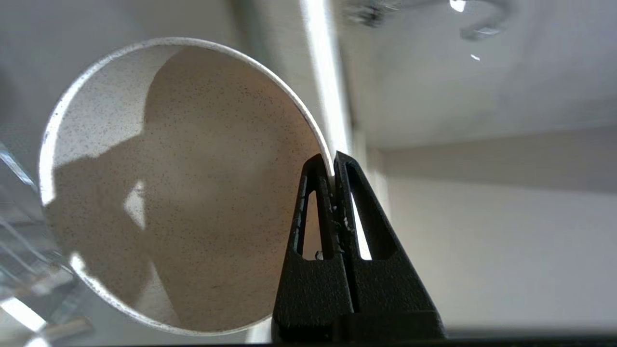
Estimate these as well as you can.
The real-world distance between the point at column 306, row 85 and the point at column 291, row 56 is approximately 0.03 m.
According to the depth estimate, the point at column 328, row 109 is 0.31 m from the camera.
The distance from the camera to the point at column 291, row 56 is 0.28 m.
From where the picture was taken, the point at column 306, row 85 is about 0.29 m away.
